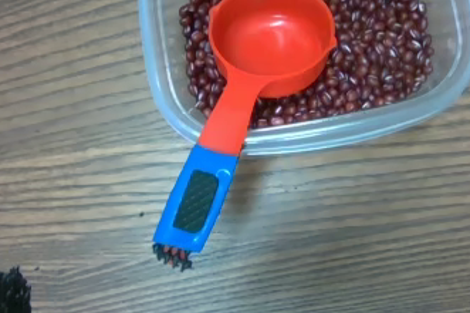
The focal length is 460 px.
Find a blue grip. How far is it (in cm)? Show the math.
Pixel: (206, 175)
Opposite edges: (177, 246), (215, 153)
Size in the image = sqrt((215 - 177)^2 + (246 - 153)^2) = 100 px
Real size: about 4.3 cm
Depth = focal length * real size / size in the image = 460 * 4.3 / 100 = 19.8 cm
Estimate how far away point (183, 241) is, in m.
0.19
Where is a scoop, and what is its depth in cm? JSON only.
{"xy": [273, 39], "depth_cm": 26.1}
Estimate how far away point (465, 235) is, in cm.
27.3
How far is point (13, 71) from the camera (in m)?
0.30
